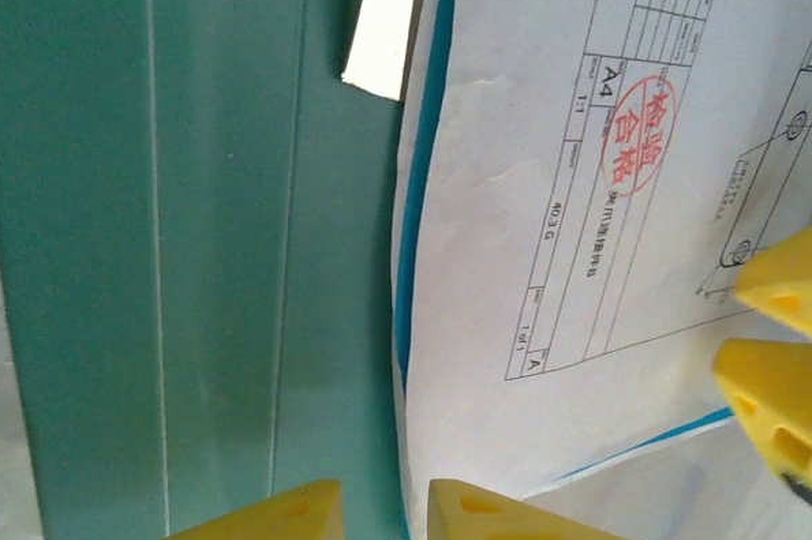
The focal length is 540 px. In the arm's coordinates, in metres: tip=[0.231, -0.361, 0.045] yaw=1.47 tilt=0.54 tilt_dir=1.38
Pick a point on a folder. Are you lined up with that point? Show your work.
Folder: at (197, 266)
Going straight down, the gripper lands at: (327, 431)
Offset right in the picture ≈ -0.019 m
Offset up in the picture ≈ 0.041 m
Picture right, in the arm's axes = (cos(yaw), sin(yaw)) = (cos(1.47), sin(1.47)) = (0.101, 0.995)
Picture up, in the arm's axes = (-sin(yaw), cos(yaw)) = (-0.995, 0.101)
Move = offset right × picture right + offset up × picture up = -0.019 × (0.101, 0.995) + 0.041 × (-0.995, 0.101) = (-0.043, -0.015) m
Goal = tip + move = (0.231, -0.361) + (-0.043, -0.015) = (0.188, -0.376) m
Length of the move = √((-0.043)² + (-0.015)²) = 0.046 m
Lined up (within 0.02 m)? 0.046 ≥ 0.02, so no
